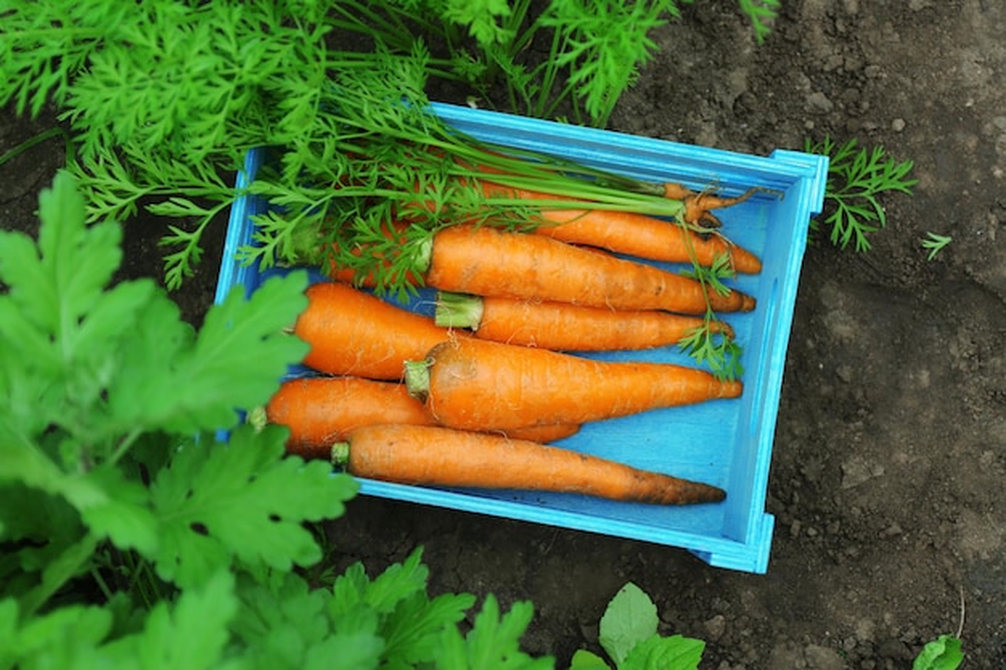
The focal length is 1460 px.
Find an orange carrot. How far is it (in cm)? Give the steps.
Location: (503, 465)
Endpoints: (336, 445), (725, 494)
Span in pixels = √((725 - 336)² + (494 - 445)²) = 392 px
True span ≈ 19.6 cm
Distance = focal length · true span / span in pixels = 1460 · 19.6 / 392 = 73.0 cm
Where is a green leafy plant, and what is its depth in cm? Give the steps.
Location: (858, 190)
Endpoints: (855, 249), (863, 148)
Span in pixels = √((863 - 855)² + (249 - 148)²) = 101 px
True span ≈ 5.4 cm
Distance = focal length · true span / span in pixels = 1460 · 5.4 / 101 = 78.1 cm
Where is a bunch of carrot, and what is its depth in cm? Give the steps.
Location: (511, 359)
Endpoints: (261, 416), (752, 301)
Span in pixels = √((752 - 261)² + (416 - 301)²) = 504 px
True span ≈ 25.4 cm
Distance = focal length · true span / span in pixels = 1460 · 25.4 / 504 = 73.6 cm
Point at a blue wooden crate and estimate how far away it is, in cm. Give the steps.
Location: (651, 433)
Endpoints: (507, 114), (767, 567)
Span in pixels = √((767 - 507)² + (567 - 114)²) = 522 px
True span ≈ 26.0 cm
Distance = focal length · true span / span in pixels = 1460 · 26.0 / 522 = 72.7 cm
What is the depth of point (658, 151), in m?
0.72
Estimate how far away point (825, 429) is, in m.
0.78
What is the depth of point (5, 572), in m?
0.58
